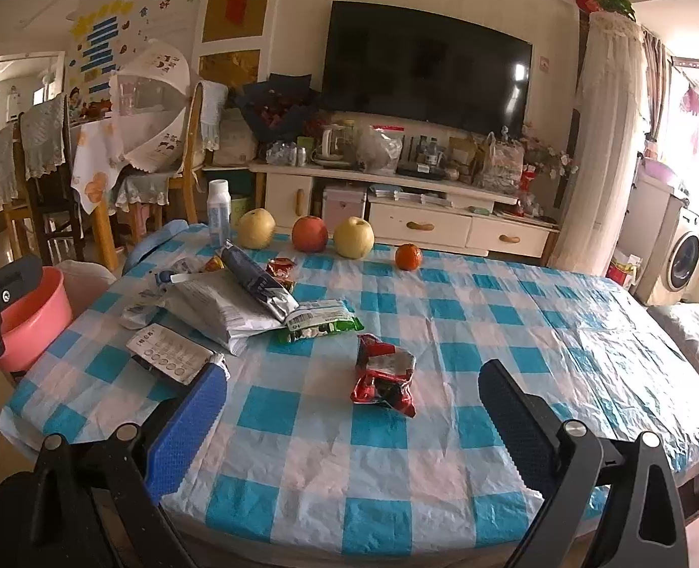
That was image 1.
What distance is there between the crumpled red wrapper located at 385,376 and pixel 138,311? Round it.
About 34 cm
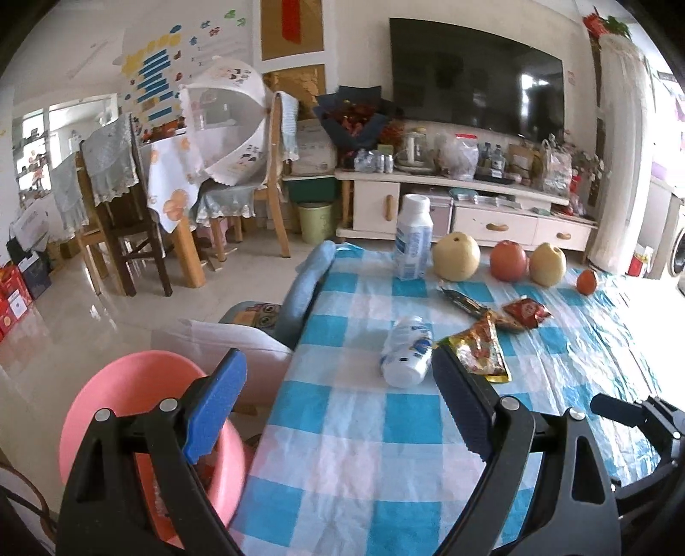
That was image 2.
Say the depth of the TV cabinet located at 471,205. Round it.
About 125 cm
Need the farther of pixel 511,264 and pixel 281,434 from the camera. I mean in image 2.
Pixel 511,264
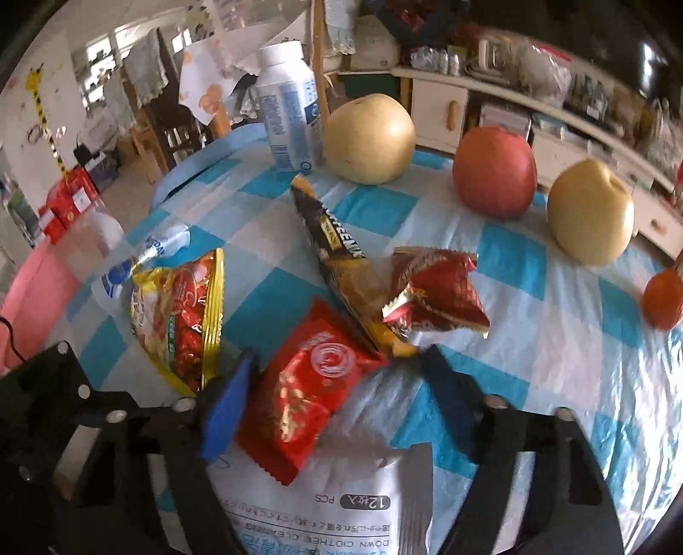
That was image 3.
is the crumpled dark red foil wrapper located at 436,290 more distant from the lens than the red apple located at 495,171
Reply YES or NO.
NO
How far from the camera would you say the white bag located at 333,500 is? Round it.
About 8 cm
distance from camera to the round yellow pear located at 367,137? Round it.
About 17 cm
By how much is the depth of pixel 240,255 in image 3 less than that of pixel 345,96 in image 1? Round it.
132 cm
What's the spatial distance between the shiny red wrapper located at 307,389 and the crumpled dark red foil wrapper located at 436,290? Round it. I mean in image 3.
About 6 cm
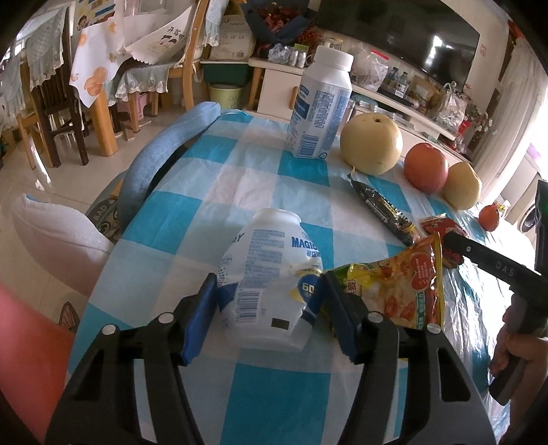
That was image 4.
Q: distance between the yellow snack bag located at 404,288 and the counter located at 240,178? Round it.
About 16 cm
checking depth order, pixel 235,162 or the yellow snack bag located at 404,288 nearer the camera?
The yellow snack bag located at 404,288
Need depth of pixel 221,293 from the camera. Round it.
About 10 cm
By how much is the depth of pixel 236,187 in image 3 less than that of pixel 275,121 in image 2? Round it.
81 cm
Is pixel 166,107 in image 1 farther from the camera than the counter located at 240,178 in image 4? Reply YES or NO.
YES
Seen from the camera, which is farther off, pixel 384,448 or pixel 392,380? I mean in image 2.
Pixel 392,380
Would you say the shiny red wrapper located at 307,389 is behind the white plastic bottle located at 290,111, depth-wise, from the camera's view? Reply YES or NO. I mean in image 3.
NO
